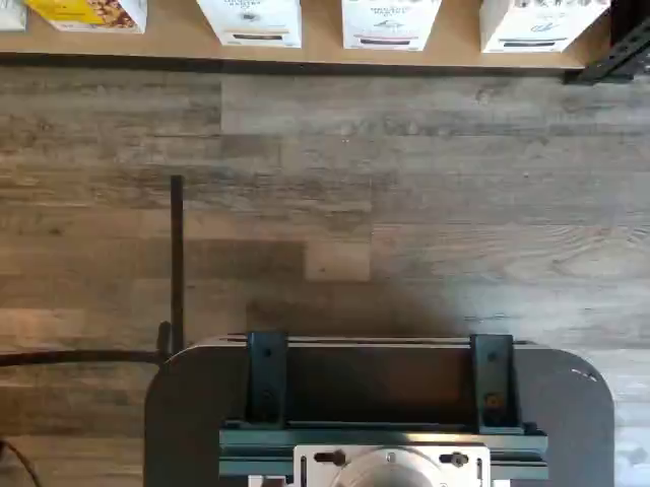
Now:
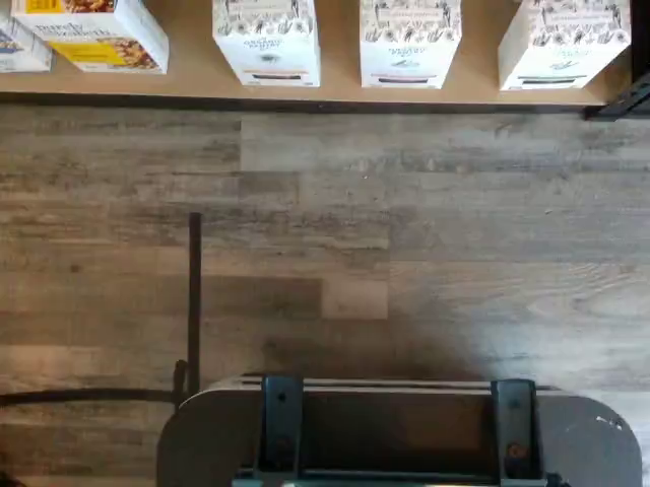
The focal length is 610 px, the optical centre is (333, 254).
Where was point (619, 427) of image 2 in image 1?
[592, 379]
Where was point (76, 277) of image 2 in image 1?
[58, 240]
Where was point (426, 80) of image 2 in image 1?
[408, 42]
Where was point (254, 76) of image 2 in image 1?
[234, 36]
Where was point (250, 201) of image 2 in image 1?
[232, 164]
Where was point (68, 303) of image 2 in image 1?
[50, 267]
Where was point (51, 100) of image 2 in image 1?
[27, 61]
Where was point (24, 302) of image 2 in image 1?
[5, 266]
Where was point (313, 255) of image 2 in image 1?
[296, 218]
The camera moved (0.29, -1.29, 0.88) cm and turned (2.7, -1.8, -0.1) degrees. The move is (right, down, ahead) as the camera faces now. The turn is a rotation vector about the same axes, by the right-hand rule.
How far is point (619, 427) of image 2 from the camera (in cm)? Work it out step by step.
In image 1: (592, 379)
Lens distortion: small
With the camera's turn undone = (592, 379) rotated by (-2.7, 1.8, 0.1) degrees = (618, 412)
Disparity in y = 412 - 427 = -15 px
Pixels from centre = 412 - 254 = 158 px
Depth = (focal length * move down - pixels from centre * move ahead) / disparity = (610 * (-1.29) - 158 * 0.88) / (-15) = (-786.9 - 139.04) / (-15) = -925.94 / (-15) = 61.7 cm
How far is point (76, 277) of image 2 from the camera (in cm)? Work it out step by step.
In image 1: (58, 240)
Lens distortion: small
With the camera's turn undone = (58, 240) rotated by (-2.7, 1.8, 0.1) degrees = (81, 268)
Disparity in y = 268 - 277 = -9 px, too small to triangulate
Estimated depth: about 100.4 cm
